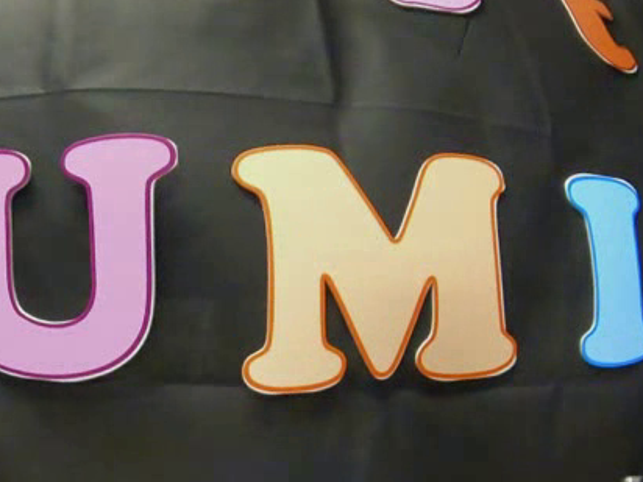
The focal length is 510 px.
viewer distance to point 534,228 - 607 millimeters
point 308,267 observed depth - 538 millimeters
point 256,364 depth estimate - 512 millimeters
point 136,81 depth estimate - 539 millimeters
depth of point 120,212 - 494 millimeters
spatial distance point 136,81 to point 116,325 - 326 millimeters
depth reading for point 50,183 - 491 millimeters
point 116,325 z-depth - 484 millimeters
